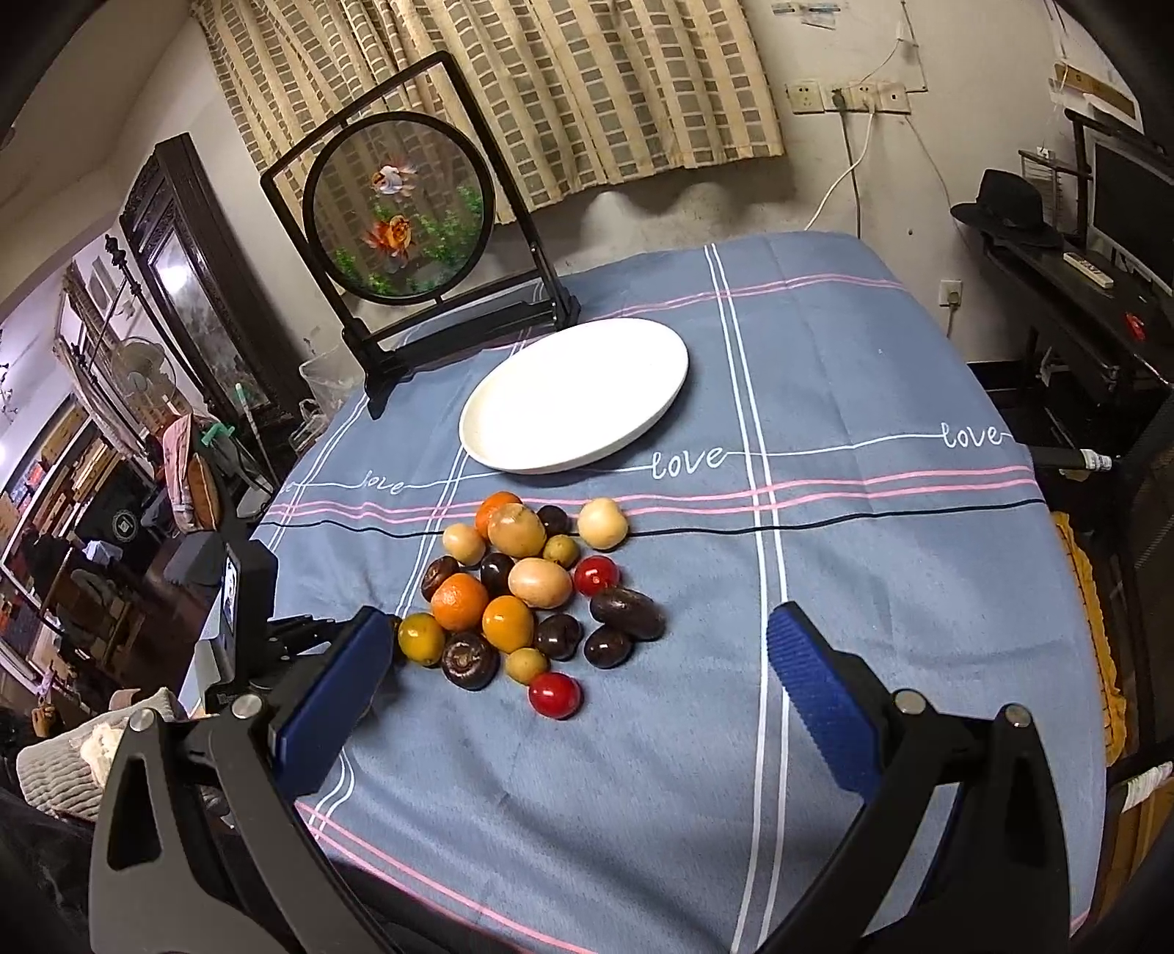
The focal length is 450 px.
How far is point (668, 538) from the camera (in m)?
0.329
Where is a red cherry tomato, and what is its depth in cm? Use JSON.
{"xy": [556, 697], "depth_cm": 25.2}
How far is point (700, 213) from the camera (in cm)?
101.8
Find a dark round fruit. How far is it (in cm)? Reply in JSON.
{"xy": [556, 637], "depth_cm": 28.6}
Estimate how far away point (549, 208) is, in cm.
107.4
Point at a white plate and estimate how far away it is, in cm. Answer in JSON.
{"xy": [577, 395], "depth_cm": 49.7}
